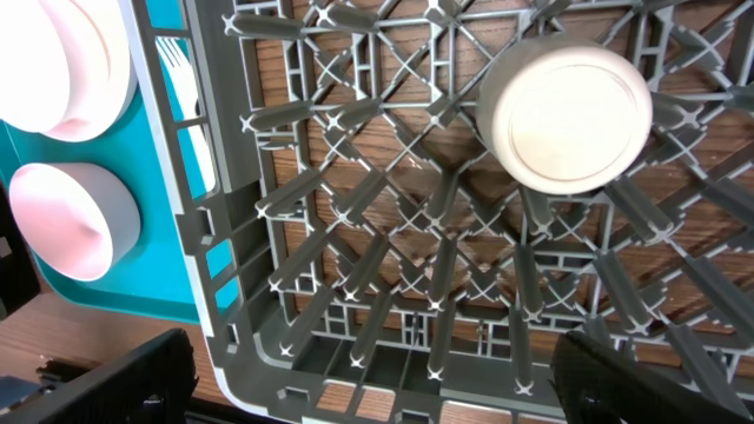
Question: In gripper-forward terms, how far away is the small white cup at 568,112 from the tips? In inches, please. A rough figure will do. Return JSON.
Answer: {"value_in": 3}

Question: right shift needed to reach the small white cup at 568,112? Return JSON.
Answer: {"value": true}

